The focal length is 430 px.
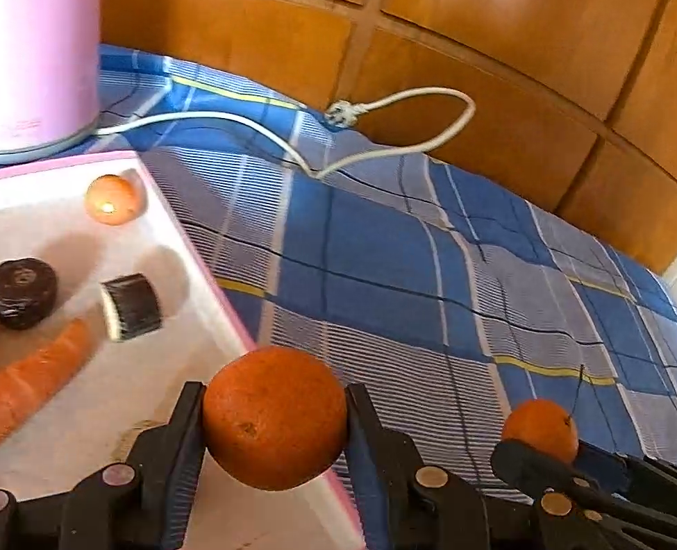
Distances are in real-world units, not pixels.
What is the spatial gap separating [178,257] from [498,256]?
316 millimetres

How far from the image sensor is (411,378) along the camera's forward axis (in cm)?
26.1

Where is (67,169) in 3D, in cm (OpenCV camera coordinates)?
(-18.6, -7.5, 24.7)

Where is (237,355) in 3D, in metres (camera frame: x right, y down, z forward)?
(-0.049, 0.039, 0.201)

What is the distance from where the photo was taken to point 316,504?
0.546ft

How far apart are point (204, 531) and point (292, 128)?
16.48 inches

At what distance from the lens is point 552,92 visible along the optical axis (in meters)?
0.486

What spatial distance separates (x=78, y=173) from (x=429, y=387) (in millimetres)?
280

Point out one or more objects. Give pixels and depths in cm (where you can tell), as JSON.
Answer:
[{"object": "carrot", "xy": [10, 394], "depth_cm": 12.9}, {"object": "cut roll", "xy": [132, 305], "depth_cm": 18.5}, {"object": "pink-rimmed tray", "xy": [34, 207], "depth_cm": 23.7}, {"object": "dark round fruit", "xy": [21, 283], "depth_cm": 17.2}, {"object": "white cord", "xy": [416, 148]}, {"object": "small peach-coloured fruit", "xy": [114, 198], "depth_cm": 24.1}]

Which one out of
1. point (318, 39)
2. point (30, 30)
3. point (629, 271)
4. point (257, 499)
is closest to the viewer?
point (257, 499)

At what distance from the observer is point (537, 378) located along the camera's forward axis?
1.009ft

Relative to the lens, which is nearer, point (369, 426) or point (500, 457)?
point (369, 426)

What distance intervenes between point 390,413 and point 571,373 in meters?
0.201

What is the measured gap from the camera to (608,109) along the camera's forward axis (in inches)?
19.57

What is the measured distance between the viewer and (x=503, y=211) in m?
0.500

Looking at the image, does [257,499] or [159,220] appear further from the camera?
[159,220]

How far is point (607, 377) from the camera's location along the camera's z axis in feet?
1.132

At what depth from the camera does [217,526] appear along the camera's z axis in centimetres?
14.9
